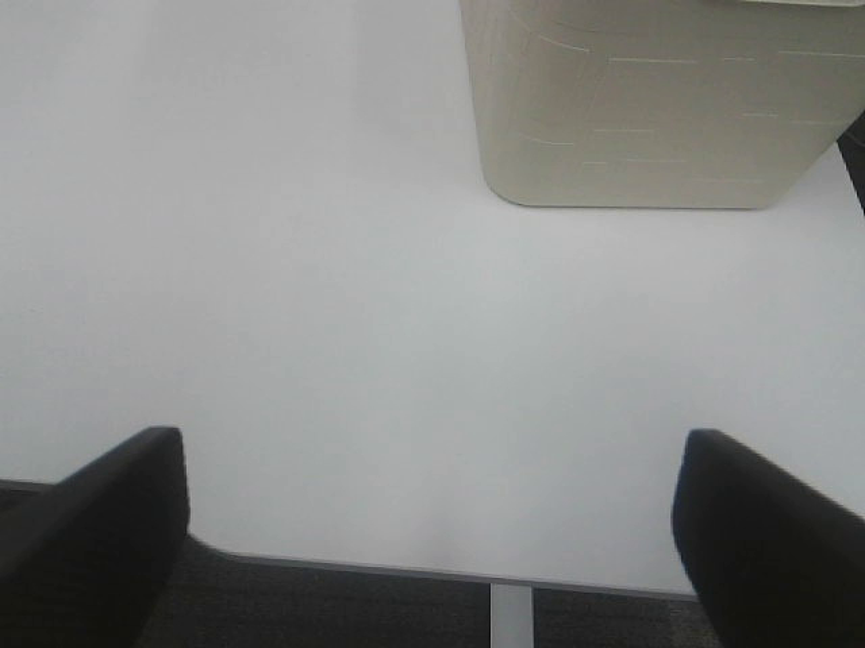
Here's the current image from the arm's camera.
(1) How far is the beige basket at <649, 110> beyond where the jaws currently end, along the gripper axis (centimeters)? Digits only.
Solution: 23.6
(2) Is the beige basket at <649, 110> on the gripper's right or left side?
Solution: right
